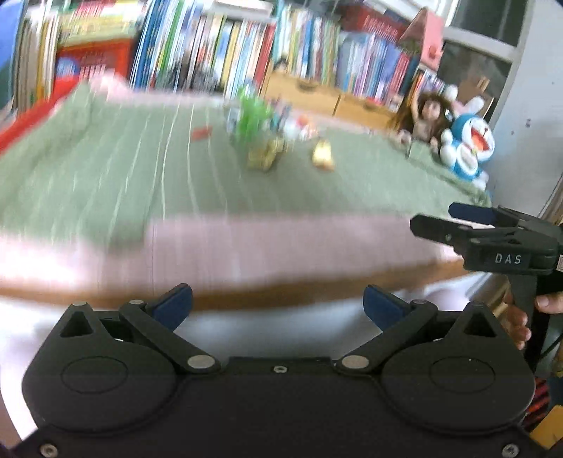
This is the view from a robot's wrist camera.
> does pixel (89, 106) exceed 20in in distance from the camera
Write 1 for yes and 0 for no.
0
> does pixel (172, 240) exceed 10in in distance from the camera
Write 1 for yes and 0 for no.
0
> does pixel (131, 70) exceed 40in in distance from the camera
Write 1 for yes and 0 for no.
0
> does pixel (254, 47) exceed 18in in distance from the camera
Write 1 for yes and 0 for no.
1
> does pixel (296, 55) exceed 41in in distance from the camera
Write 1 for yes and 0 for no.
0
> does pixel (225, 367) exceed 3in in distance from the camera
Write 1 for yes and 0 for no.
0
